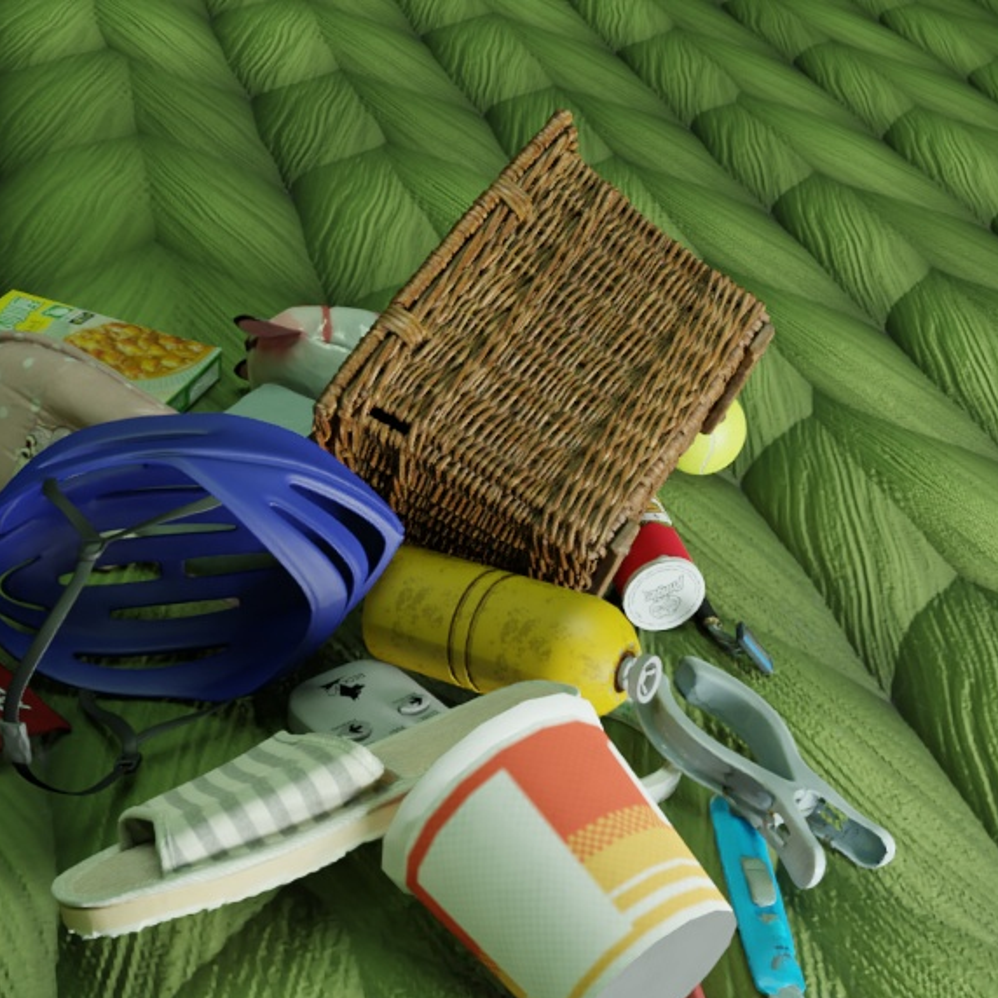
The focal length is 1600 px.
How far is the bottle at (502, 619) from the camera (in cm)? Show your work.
Endpoints: (366, 599), (623, 668)
Real span ≈ 14.6 cm
Span in pixels = √((623 − 366)² + (668 − 599)²) = 266 px
Depth = focal length × real span ÷ span in pixels = 1600 × 14.6 ÷ 266 = 87.8 cm
